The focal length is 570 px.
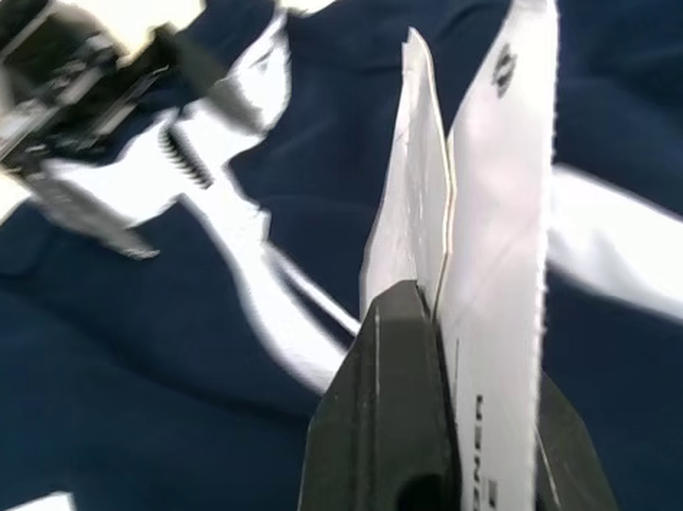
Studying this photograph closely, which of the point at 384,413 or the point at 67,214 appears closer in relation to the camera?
the point at 384,413

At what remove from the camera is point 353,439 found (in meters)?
0.06

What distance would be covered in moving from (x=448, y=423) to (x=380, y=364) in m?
0.01

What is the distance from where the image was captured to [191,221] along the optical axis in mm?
237

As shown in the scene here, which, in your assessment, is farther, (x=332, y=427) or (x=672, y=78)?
(x=672, y=78)

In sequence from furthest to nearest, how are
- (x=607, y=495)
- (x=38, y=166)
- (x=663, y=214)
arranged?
(x=38, y=166) > (x=663, y=214) > (x=607, y=495)

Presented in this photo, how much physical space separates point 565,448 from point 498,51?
0.05 m

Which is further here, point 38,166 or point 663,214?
point 38,166

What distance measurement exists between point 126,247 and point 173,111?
0.212ft

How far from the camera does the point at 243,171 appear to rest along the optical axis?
0.804 ft

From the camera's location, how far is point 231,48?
290 millimetres

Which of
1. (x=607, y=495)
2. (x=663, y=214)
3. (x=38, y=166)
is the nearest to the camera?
(x=607, y=495)

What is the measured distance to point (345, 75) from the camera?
0.26 metres

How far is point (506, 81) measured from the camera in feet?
0.21

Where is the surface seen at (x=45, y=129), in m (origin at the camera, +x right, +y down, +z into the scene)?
(-0.120, -0.051, 0.237)

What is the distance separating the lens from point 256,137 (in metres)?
0.26

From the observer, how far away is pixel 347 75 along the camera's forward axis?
0.850 ft

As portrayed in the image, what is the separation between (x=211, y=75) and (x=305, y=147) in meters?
0.05

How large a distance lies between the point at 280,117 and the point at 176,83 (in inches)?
1.90

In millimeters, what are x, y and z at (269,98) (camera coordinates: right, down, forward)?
(-34, -74, 269)

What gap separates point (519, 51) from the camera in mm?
61

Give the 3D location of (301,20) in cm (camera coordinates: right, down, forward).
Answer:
(-2.0, -11.5, 27.8)

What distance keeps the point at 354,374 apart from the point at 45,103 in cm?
22.0
